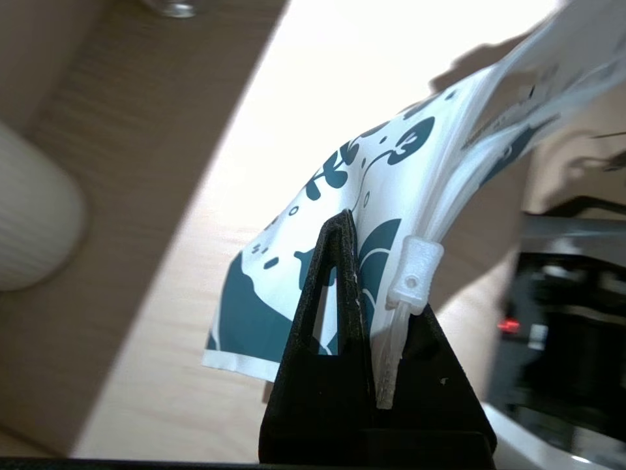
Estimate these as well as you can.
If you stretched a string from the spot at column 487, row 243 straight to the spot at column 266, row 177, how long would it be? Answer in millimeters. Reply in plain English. Taking depth into account, the spot at column 487, row 243 and the spot at column 266, row 177 are 146mm apart.
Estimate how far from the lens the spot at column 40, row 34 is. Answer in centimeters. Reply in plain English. From the lens, the spot at column 40, row 34 is about 31.0cm away.
